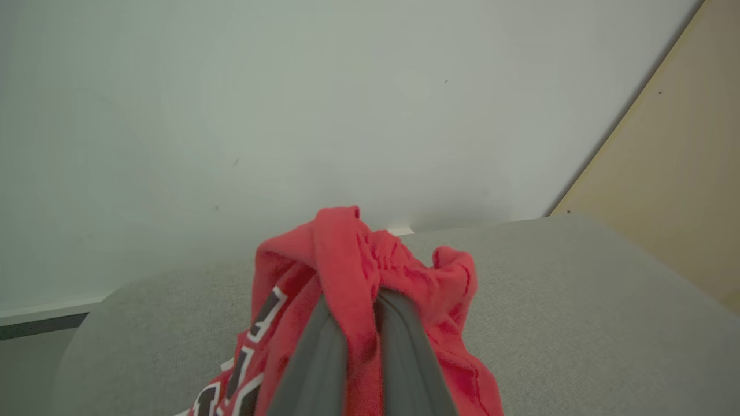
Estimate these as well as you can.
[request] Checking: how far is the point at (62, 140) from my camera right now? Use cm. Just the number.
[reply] 33.1
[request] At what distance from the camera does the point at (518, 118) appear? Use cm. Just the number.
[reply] 61.3
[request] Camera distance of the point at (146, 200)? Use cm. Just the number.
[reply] 42.2
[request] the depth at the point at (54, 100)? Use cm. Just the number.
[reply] 30.4
